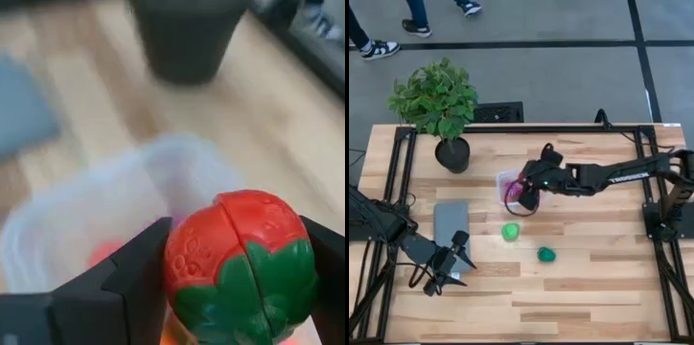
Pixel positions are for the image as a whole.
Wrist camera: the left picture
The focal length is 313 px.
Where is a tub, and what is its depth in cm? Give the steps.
Location: (66, 225)
Opposite edges: (1, 265), (215, 150)
Size in pixels = sqrt((215 - 1)**2 + (265 - 150)**2) = 243 px
Physical size ~ 12.6 cm
Distance from the camera = focal length * physical size / size in pixels = 313 * 12.6 / 243 = 16.2 cm
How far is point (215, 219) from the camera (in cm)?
8.2
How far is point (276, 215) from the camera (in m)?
0.08
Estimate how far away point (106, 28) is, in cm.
38.6
